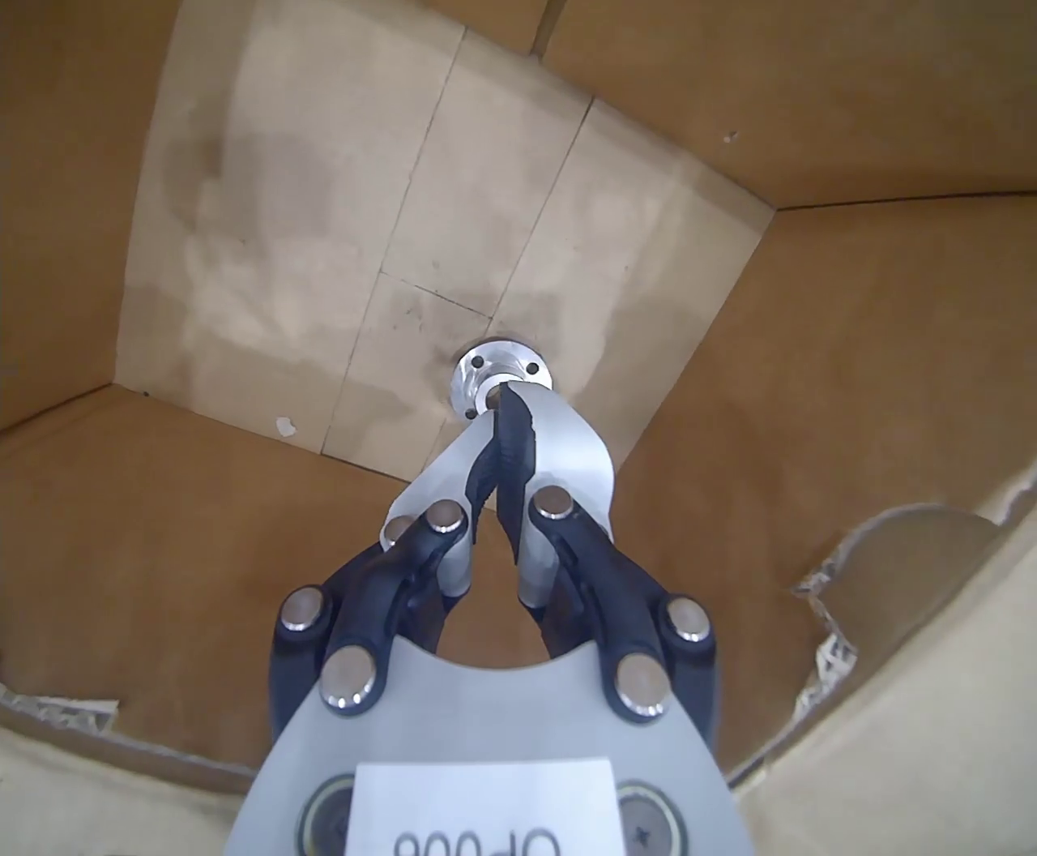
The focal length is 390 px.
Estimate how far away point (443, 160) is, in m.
0.173
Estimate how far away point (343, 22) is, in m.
0.147
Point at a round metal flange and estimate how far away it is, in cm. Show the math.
Position in the image: (491, 364)
Edges: (450, 390), (539, 355)
Apparent span = sqrt((539 - 450)^2 + (390 - 355)^2) = 96 px
Actual span ≈ 4.9 cm
Depth = focal length * actual span / apparent span = 390 * 4.9 / 96 = 19.9 cm
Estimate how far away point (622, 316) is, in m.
0.212
